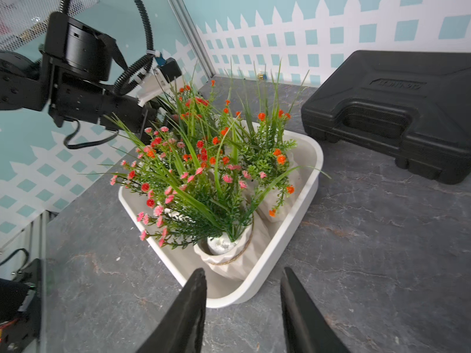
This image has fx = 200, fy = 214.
Query: Would a small leftward shift of the gripper, as seen by the wrist camera, take it toward or away from the potted gypsophila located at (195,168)?
Result: Toward.
Query: To back off from the potted gypsophila, should the gripper head right or left in the camera's view?
Result: Right.
